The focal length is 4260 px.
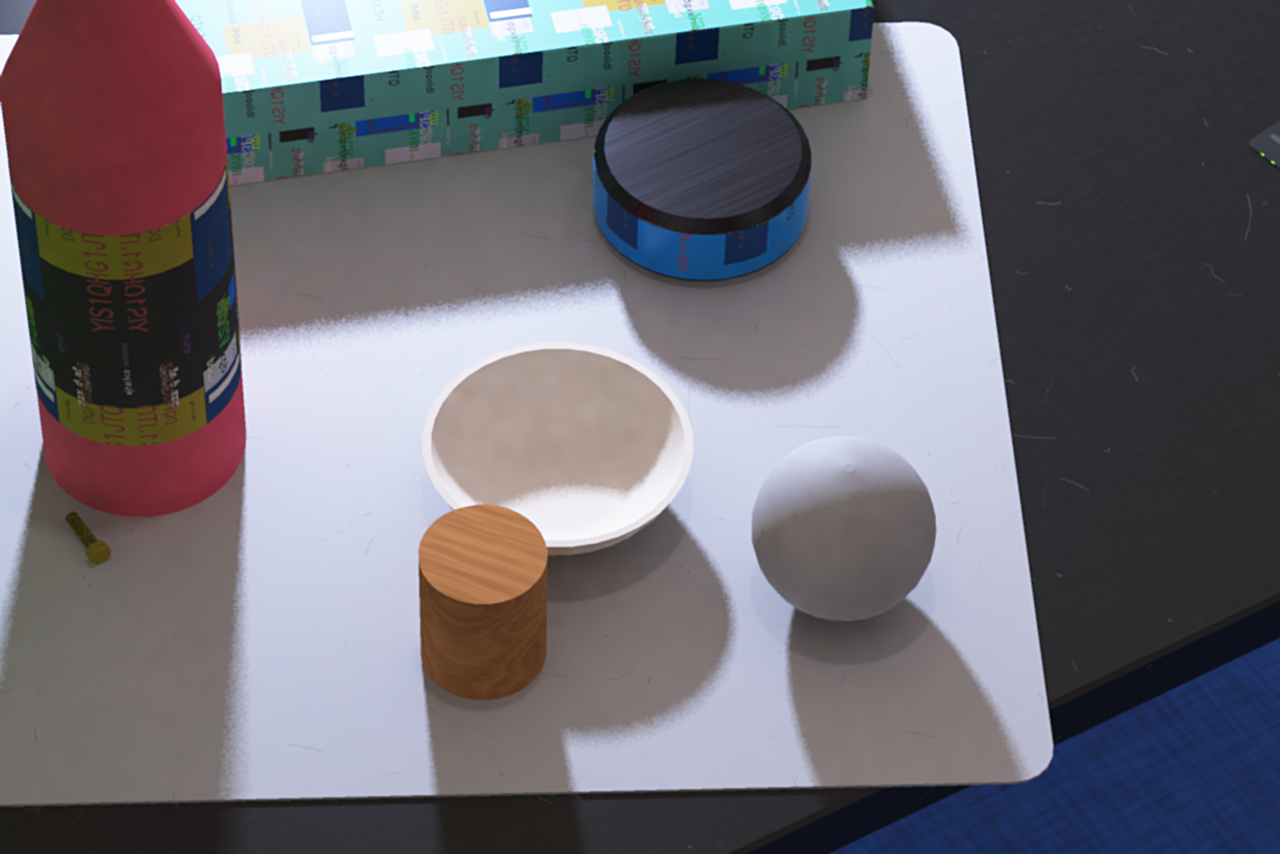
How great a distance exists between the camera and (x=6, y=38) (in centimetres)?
174.2

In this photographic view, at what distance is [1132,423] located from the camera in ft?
5.311

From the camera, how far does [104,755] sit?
1503mm

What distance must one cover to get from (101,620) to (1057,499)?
0.357 metres

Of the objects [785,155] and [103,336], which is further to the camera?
[785,155]

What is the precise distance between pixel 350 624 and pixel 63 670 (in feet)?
0.342

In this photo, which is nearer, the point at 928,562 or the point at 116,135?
the point at 116,135

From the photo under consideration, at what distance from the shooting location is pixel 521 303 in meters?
1.651

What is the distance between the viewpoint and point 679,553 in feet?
5.150

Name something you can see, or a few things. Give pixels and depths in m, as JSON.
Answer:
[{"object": "bolt", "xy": [92, 545], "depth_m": 1.556}, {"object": "cylinder", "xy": [483, 601], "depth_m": 1.483}]

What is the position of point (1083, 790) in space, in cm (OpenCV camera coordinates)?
(27.5, 22.6, 264.8)

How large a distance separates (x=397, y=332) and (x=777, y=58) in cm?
19.5

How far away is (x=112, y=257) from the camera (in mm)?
1471

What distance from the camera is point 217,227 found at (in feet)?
4.895

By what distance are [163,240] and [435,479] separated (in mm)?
147

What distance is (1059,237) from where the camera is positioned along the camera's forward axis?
5.521 feet

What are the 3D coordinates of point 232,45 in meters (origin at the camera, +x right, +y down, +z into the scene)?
(-0.159, -0.149, 1.668)
